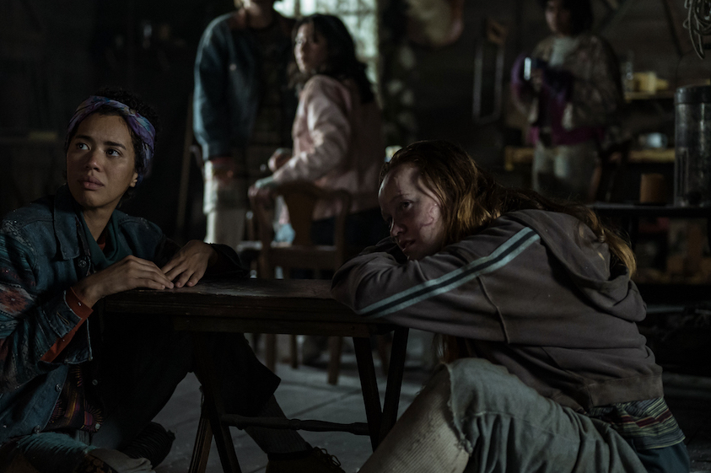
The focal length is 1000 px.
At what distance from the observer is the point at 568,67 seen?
20.1ft

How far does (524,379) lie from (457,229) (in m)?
0.36

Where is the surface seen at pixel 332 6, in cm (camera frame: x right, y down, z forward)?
(-23, -229, 998)

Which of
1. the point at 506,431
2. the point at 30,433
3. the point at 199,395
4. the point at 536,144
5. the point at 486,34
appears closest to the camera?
the point at 506,431

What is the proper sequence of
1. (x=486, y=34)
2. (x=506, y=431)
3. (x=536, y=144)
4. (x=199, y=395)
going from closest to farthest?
(x=506, y=431) → (x=199, y=395) → (x=536, y=144) → (x=486, y=34)

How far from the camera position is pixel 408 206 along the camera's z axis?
88.7 inches

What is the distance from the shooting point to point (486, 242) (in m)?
2.09

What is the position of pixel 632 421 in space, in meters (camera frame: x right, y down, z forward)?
(0.60, 0.40, 2.16)

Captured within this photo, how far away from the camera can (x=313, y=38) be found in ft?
16.3

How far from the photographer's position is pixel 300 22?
513 centimetres

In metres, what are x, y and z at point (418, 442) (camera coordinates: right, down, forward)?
(0.13, 0.41, 1.99)

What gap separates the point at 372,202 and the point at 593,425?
3082mm

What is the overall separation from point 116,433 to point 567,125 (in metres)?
4.14

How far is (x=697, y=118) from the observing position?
15.4 ft

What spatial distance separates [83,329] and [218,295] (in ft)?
1.16

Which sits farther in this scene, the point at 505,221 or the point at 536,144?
the point at 536,144

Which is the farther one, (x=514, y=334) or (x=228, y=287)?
(x=228, y=287)

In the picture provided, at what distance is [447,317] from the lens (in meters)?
2.08

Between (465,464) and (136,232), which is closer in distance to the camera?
(465,464)

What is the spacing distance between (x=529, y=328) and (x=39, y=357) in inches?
44.1

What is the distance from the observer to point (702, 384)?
4.88 meters

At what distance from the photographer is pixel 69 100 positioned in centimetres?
1049

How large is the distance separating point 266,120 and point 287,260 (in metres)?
0.98
